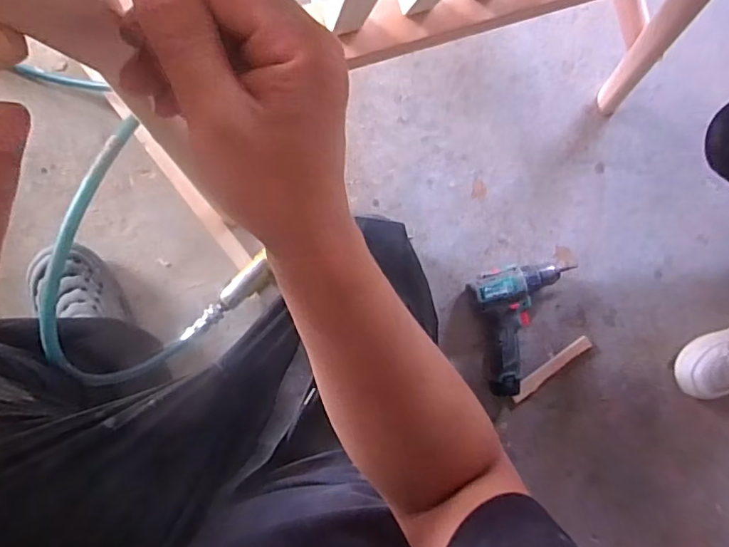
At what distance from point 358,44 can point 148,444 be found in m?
0.396

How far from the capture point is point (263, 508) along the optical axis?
1.389ft

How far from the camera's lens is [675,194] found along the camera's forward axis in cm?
87.9

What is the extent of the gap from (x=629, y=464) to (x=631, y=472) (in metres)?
0.015

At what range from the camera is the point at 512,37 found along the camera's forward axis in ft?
2.777

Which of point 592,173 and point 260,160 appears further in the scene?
point 592,173

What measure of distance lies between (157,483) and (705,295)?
908 mm

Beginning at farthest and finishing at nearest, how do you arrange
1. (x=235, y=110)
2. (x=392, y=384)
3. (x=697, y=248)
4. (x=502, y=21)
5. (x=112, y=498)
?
(x=697, y=248) > (x=502, y=21) > (x=112, y=498) > (x=392, y=384) > (x=235, y=110)

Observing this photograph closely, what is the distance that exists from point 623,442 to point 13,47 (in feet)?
3.147

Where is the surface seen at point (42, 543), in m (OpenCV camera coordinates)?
(-0.234, 0.197, 0.380)

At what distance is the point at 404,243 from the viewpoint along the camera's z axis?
69.4 cm

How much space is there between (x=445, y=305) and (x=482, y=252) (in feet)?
0.366

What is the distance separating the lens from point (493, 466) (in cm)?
33.5

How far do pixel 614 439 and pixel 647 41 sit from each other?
2.122 feet

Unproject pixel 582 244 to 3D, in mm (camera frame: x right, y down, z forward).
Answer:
(388, -51, 864)

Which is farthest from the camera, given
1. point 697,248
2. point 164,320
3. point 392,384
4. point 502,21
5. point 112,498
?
point 697,248

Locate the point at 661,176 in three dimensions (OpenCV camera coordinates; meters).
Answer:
(0.541, -0.177, 0.875)

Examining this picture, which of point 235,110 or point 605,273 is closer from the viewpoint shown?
point 235,110

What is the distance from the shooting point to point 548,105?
850 mm

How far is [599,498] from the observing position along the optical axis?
2.796 feet

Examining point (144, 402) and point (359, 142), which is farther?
point (359, 142)

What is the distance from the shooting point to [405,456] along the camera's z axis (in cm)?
31.7

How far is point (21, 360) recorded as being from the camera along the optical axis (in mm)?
475
